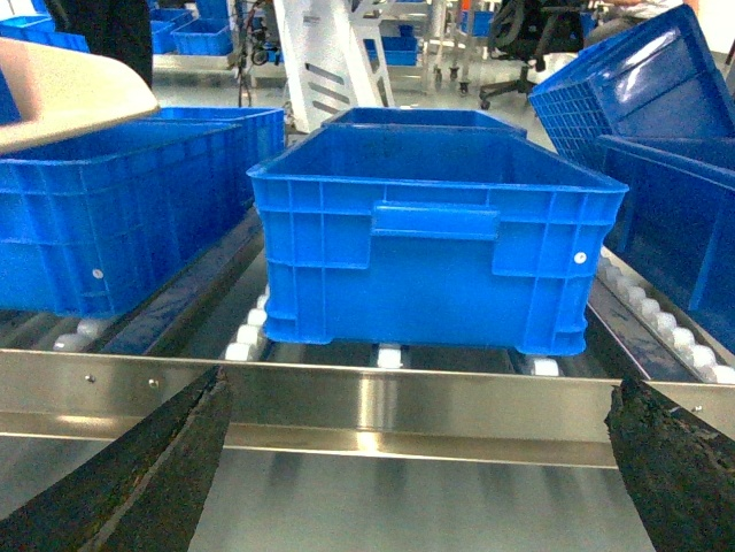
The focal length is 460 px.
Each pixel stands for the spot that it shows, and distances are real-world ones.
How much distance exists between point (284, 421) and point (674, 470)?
0.36 metres

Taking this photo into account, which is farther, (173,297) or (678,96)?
(678,96)

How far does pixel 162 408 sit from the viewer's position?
0.08m

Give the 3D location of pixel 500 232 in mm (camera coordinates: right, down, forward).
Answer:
(104, -44, 386)

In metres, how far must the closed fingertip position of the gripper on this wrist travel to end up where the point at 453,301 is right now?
0.32

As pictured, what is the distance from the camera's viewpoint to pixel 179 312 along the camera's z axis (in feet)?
1.56

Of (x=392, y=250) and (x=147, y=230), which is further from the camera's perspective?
(x=147, y=230)

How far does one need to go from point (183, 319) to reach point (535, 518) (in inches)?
21.92

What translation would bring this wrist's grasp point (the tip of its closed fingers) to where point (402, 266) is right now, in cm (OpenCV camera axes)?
(1.4, -3.9, 30.2)

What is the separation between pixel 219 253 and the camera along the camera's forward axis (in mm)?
625

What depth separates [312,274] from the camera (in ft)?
1.34

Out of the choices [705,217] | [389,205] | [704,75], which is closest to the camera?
[389,205]

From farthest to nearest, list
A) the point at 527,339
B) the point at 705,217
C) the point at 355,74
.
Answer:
the point at 355,74, the point at 705,217, the point at 527,339

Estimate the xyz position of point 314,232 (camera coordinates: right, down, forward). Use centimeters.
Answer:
(-5.3, -4.4, 39.2)

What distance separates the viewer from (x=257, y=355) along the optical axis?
446 millimetres

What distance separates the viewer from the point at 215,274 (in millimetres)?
565

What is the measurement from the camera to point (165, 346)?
1.451ft

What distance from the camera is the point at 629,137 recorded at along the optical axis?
771mm

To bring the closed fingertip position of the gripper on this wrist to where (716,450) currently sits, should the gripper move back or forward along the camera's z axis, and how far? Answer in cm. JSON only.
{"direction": "back", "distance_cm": 2.5}

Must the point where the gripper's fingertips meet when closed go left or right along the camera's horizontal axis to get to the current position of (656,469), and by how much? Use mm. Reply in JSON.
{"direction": "right", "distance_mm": 41}

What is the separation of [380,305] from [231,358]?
148 millimetres

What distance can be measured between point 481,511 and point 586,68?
912 mm

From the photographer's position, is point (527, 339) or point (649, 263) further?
point (649, 263)

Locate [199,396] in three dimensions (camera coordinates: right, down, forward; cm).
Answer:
(-3.4, 2.1, 8.7)

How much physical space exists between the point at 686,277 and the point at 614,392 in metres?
0.56

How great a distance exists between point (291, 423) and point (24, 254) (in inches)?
12.41

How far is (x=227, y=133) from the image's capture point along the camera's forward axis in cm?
74.4
